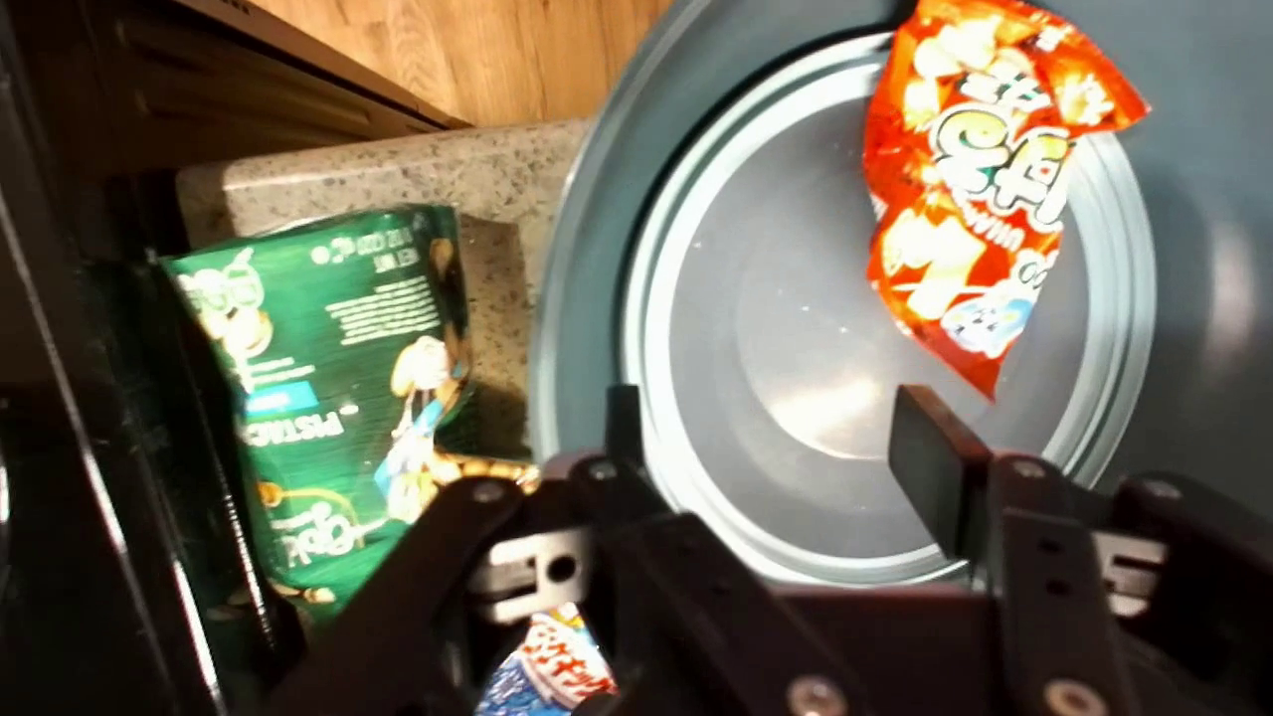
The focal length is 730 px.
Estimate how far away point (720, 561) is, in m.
0.093
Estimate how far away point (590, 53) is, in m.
1.063
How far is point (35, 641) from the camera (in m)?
0.268
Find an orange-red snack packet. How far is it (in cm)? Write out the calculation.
Pixel: (1000, 86)
Opposite edges: (866, 122), (1061, 227)
Span in pixels = sqrt((1061 - 866)^2 + (227 - 122)^2) = 221 px
Real span: about 7.8 cm
Depth = focal length * real span / span in pixels = 730 * 7.8 / 221 = 25.8 cm
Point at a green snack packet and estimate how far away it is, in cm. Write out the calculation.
Pixel: (324, 299)
Opposite edges: (240, 443), (469, 369)
Span in pixels = sqrt((469 - 240)^2 + (443 - 369)^2) = 241 px
Real span: about 8.9 cm
Depth = focal length * real span / span in pixels = 730 * 8.9 / 241 = 27.0 cm
